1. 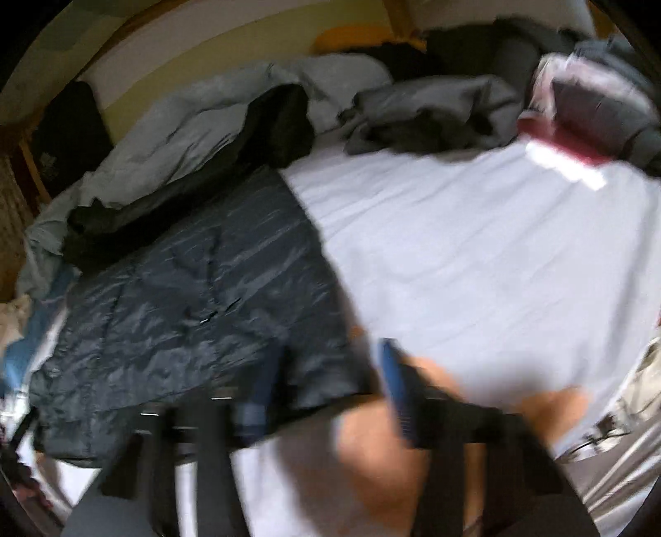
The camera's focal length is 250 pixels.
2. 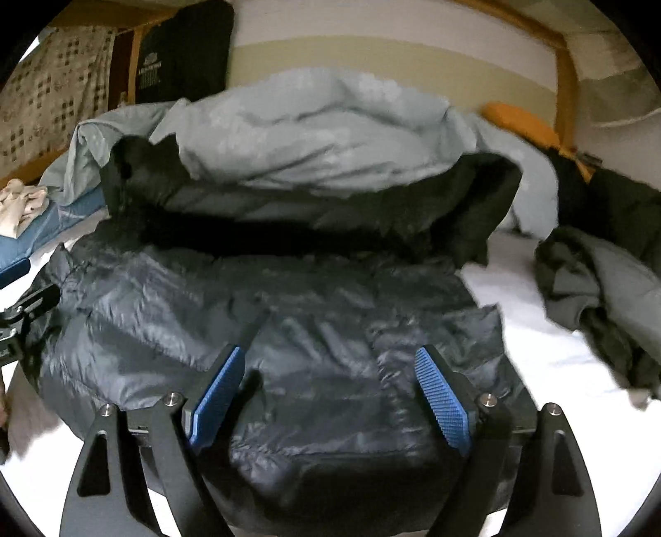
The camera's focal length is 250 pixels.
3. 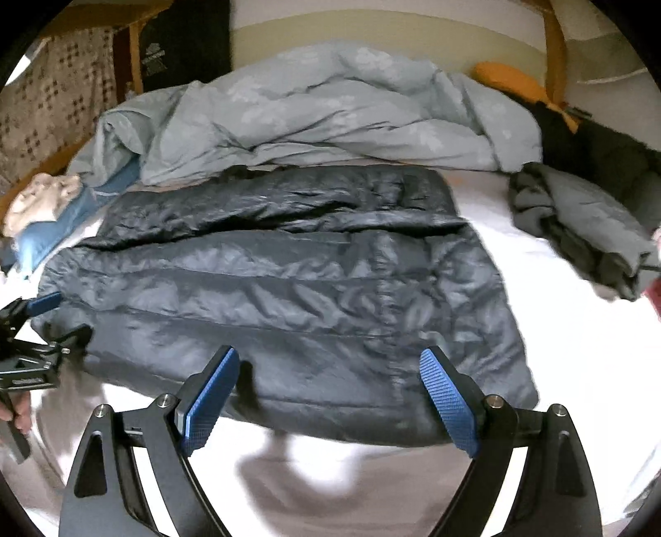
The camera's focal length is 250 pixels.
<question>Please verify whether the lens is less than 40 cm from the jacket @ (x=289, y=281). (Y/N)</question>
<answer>Y</answer>
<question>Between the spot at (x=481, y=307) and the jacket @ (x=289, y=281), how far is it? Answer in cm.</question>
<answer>13.0 cm</answer>
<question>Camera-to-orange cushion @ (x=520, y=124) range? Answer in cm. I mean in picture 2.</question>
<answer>55.4 cm</answer>
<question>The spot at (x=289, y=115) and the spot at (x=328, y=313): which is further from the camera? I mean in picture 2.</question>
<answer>The spot at (x=289, y=115)</answer>
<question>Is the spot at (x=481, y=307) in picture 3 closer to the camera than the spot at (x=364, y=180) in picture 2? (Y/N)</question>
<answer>Y</answer>
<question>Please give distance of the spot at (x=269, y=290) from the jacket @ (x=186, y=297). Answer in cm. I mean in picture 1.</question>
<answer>9.3 cm</answer>
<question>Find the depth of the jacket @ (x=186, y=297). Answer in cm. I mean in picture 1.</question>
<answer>20.1 cm</answer>
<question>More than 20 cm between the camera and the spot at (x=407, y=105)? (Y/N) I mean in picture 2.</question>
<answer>Y</answer>
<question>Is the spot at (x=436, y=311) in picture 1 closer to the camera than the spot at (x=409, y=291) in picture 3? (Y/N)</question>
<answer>Y</answer>
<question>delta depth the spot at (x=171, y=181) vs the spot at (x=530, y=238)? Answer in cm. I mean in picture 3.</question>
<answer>23.7 cm</answer>
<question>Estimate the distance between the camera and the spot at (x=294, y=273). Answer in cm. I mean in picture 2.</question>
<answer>23.9 cm</answer>
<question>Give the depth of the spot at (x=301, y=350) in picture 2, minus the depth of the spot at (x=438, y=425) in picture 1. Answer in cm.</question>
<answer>9.7 cm</answer>
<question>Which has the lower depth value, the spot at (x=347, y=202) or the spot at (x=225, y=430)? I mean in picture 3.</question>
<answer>The spot at (x=225, y=430)</answer>
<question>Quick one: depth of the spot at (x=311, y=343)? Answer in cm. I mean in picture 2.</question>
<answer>16.4 cm</answer>
